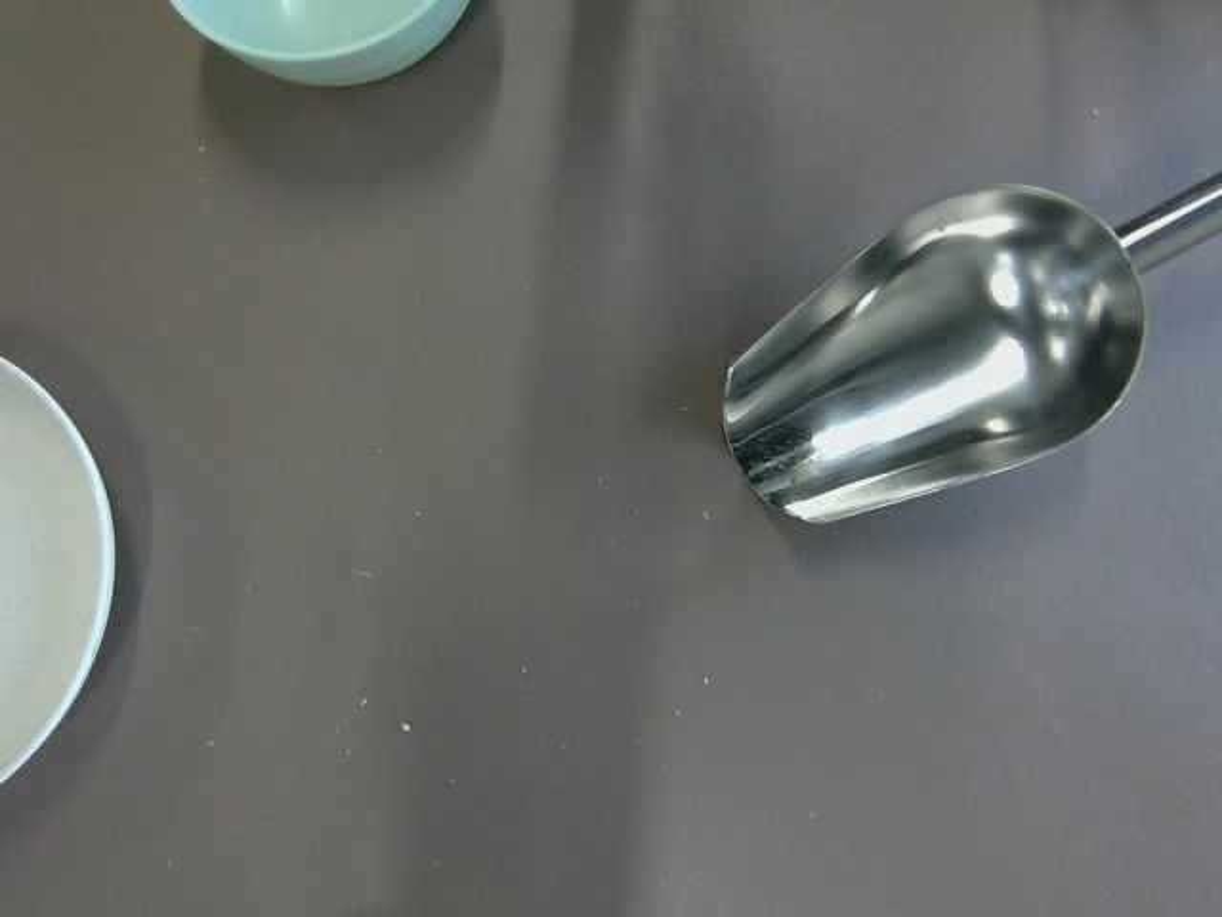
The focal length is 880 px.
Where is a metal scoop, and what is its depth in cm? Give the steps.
Location: (936, 354)
Opposite edges: (939, 203), (1024, 461)
Apparent size = sqrt((1024 - 939)^2 + (461 - 203)^2) = 272 px
Real size: about 9.3 cm
Depth = focal length * real size / apparent size = 880 * 9.3 / 272 = 30.1 cm
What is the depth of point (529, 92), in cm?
37.1
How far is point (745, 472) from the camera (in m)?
0.338
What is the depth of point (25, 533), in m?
0.360
